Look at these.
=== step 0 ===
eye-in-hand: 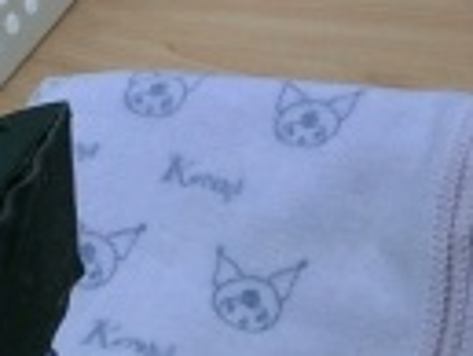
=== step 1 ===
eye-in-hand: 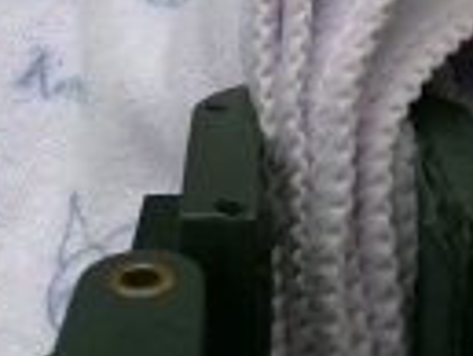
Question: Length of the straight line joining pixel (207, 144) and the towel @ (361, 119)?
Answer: roughly 19 millimeters

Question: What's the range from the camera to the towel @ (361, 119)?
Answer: Looks like 93 millimeters.

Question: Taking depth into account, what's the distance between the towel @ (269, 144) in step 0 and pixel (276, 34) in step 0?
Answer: They're about 108 millimeters apart.

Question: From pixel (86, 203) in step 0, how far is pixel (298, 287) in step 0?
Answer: About 72 millimeters, straight-line.

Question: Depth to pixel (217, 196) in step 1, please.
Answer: Around 79 millimeters.

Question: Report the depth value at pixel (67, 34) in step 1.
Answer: About 159 millimeters from the camera.

